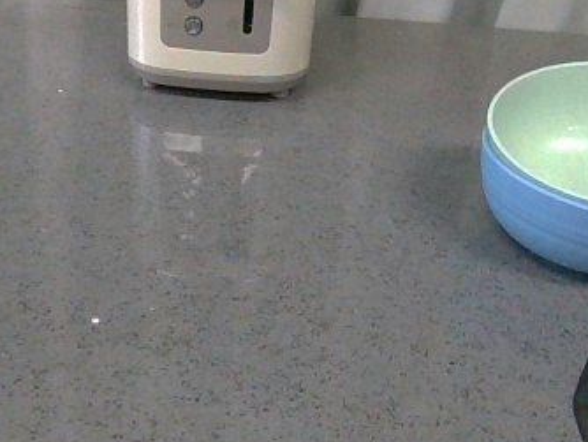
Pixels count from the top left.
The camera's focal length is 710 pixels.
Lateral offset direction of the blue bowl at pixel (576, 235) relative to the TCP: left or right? right
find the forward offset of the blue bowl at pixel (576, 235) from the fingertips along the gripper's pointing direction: 230 mm
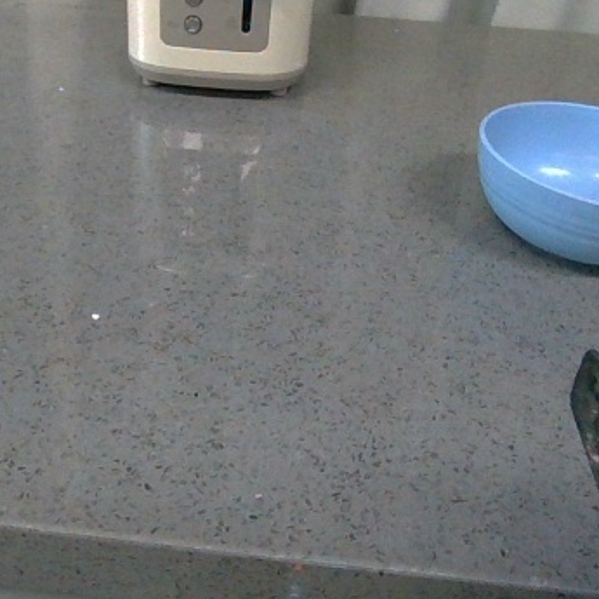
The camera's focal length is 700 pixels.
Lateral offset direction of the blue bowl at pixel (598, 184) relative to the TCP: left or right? right
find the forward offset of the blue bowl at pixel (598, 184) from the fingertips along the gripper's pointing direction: 311 mm
